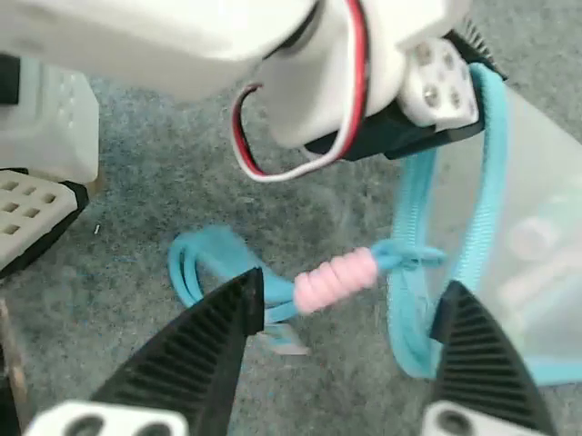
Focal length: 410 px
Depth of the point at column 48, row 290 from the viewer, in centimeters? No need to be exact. 20 cm
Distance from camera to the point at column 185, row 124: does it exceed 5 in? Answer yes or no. Yes
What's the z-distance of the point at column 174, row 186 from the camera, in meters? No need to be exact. 0.22 m
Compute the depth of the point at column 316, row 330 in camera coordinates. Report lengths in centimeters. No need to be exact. 23 cm
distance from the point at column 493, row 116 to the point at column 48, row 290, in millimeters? 213 mm
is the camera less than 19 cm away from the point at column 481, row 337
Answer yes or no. Yes
